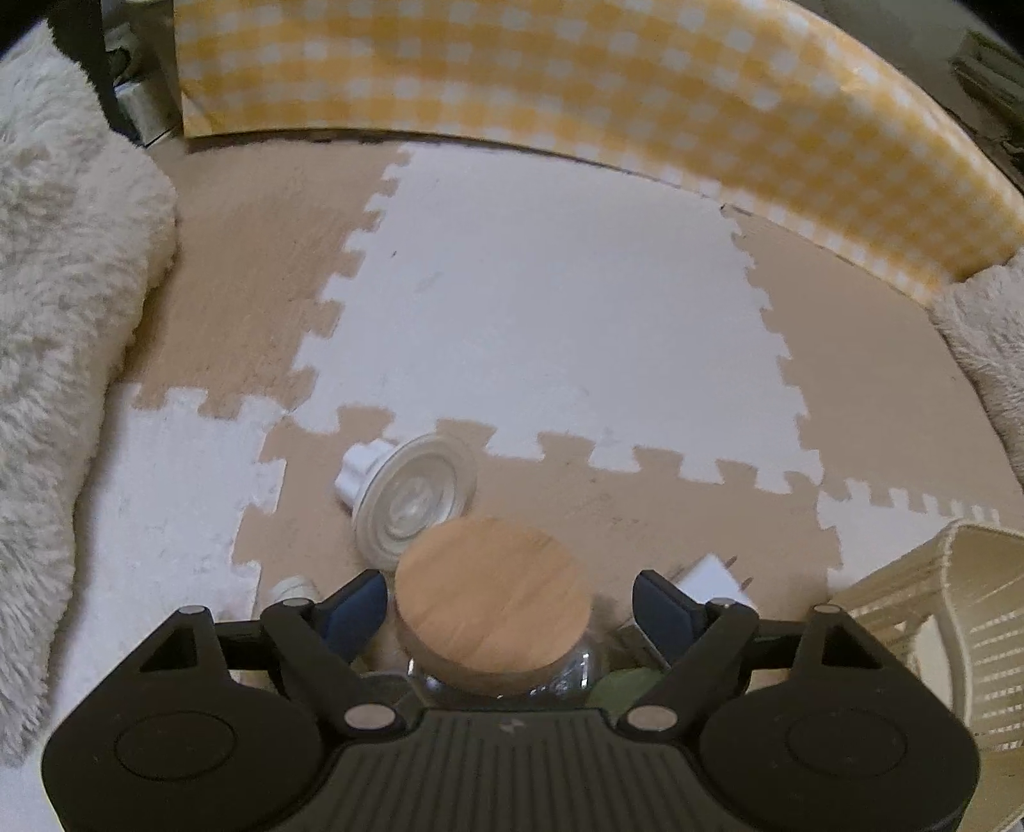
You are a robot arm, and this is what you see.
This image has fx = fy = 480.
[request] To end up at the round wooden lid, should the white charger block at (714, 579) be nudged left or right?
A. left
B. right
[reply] A
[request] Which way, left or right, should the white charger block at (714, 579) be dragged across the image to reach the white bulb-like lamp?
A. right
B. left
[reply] B
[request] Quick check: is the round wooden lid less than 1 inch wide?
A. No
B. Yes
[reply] A
